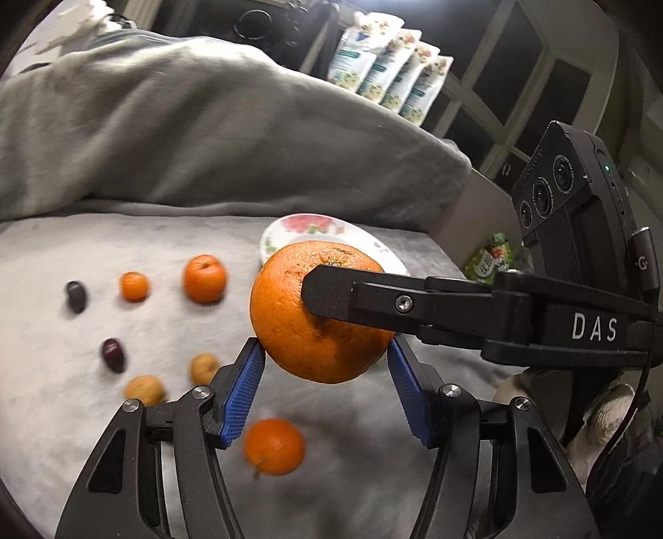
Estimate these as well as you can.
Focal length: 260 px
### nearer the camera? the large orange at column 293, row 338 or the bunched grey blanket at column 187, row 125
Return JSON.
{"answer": "large orange"}

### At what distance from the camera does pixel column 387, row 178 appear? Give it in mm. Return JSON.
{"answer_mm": 384}

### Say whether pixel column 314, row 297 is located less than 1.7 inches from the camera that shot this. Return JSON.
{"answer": false}

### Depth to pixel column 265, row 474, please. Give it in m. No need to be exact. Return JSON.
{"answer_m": 0.12}

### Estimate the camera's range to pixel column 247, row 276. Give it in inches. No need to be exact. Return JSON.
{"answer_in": 10}

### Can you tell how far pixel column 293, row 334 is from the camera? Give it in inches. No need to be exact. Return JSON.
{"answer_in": 4}

